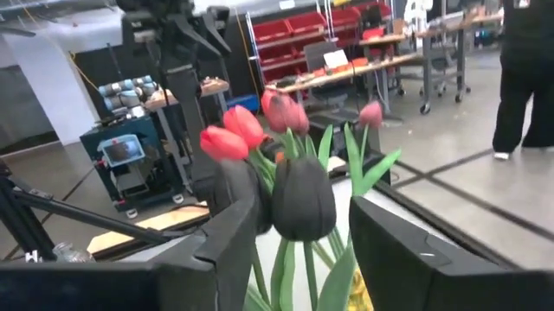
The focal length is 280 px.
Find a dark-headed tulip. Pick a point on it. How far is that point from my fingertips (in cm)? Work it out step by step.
Where the fingertips would meet: pixel (305, 204), depth ≈ 10.9 cm
Dark-headed tulip: pixel (303, 199), depth ≈ 13.4 cm
Ahead = object depth - fingertip depth = 13.4 - 10.9 = 2.5 cm
Right of the fingertips ≈ 0.2 cm
Down from the fingertips ≈ 0.2 cm
Total distance = √(ahead² + right² + down²) = √(2.5² + 0.2² + 0.2²) = 2.5 cm
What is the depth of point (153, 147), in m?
2.597
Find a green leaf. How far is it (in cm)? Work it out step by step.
Position in the image: (335, 290)
Edges: (327, 276), (352, 281)
Apparent size = √((352 - 327)² + (281 - 276)²) = 25 px
Actual size ≈ 1.2 cm
Depth = focal length × actual size / apparent size = 280 × 1.2 / 25 = 13.4 cm
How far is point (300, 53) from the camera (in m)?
4.155
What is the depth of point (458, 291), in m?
0.051
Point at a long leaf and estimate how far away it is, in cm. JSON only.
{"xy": [377, 171], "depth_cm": 36.0}
